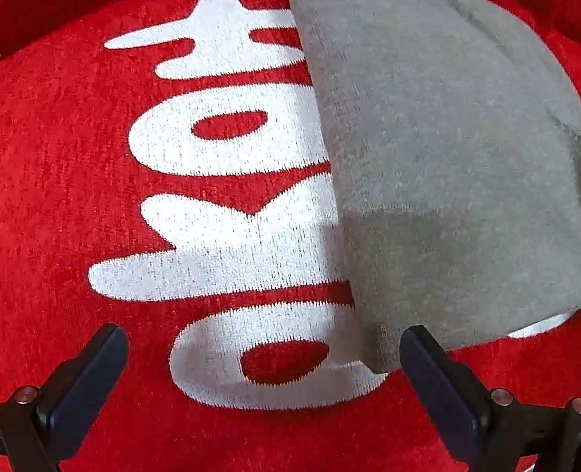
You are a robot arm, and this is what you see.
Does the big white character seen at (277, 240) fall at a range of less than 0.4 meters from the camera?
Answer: Yes.
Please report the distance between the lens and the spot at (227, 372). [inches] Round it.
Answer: I'd estimate 6 inches.
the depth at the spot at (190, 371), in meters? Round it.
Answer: About 0.16 meters from the camera.
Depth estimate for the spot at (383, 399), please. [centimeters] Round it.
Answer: Its depth is about 16 centimeters.
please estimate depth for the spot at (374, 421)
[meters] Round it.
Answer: 0.16 meters from the camera.
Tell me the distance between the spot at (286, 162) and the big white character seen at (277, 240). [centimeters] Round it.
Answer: 5 centimeters
